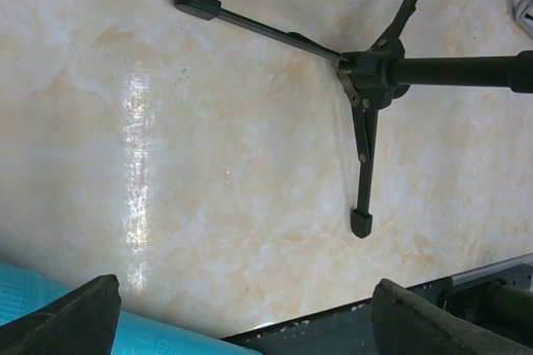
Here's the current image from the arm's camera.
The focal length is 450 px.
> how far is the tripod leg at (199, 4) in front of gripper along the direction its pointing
Around 14.8 centimetres
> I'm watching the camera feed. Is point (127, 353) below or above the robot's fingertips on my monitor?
Below
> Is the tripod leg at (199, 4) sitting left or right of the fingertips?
Left
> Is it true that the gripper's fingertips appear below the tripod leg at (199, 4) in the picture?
Yes
